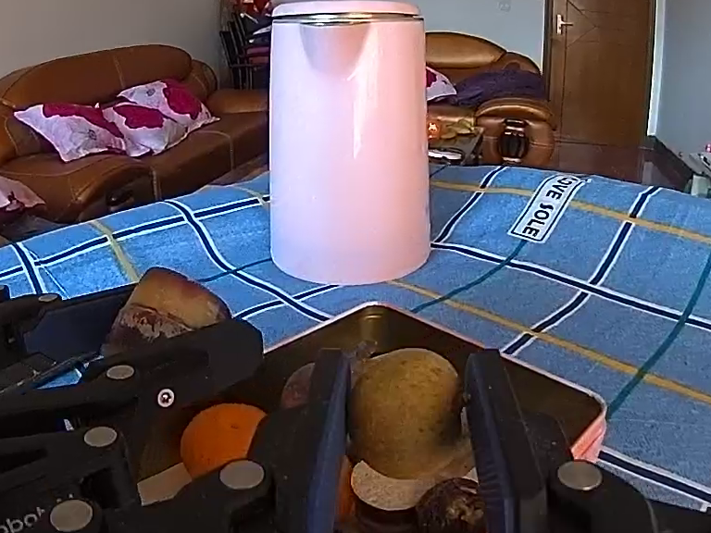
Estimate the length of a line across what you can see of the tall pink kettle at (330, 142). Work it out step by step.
Real span ≈ 12.5 cm
Opposite edges: (268, 144), (427, 141)
Apparent span = sqrt((427 - 268)^2 + (144 - 141)^2) = 159 px
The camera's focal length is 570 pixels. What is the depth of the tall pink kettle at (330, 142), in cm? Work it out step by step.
Distance = focal length * real span / apparent span = 570 * 12.5 / 159 = 44.8 cm
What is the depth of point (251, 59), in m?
3.932
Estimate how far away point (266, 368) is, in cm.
26.6
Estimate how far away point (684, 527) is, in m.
0.066
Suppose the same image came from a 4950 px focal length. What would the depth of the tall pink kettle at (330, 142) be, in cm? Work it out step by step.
Distance = focal length * real span / apparent span = 4950 * 12.5 / 159 = 389.2 cm
